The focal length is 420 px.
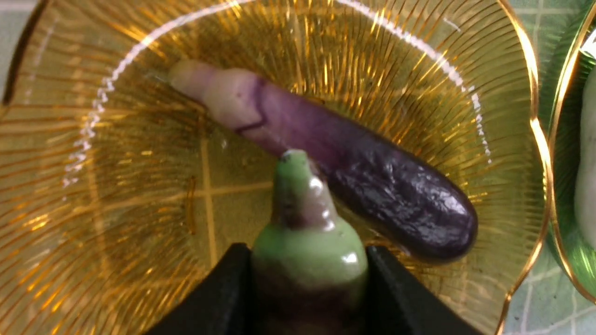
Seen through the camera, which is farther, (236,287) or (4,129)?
(4,129)

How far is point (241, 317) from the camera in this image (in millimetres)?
101

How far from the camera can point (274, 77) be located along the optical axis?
0.644 ft

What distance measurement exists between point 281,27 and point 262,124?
50 mm

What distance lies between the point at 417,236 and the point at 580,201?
12.8 centimetres

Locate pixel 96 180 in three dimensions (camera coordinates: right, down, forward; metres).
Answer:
(-0.085, 0.003, 0.177)

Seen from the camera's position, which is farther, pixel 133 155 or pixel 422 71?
pixel 422 71

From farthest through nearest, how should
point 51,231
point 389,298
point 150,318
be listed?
point 150,318 > point 51,231 > point 389,298

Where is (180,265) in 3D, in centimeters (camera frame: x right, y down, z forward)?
(-5.6, 4.4, 19.9)

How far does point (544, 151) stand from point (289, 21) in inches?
5.55

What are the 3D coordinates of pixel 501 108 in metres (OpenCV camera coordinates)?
(0.102, -0.033, 0.213)

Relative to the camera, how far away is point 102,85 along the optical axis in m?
0.164

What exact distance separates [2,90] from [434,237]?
192 millimetres

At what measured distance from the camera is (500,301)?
0.743 ft

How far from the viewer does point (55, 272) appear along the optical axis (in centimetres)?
16.7

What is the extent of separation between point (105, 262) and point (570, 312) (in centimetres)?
29.7

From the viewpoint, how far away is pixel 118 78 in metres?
0.167

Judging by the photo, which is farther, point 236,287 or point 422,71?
point 422,71

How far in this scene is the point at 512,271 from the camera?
0.742 feet

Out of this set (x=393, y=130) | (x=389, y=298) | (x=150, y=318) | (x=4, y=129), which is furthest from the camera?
(x=393, y=130)

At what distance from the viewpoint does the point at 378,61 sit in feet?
0.695

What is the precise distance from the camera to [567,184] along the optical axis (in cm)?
26.3

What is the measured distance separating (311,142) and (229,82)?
4.1cm
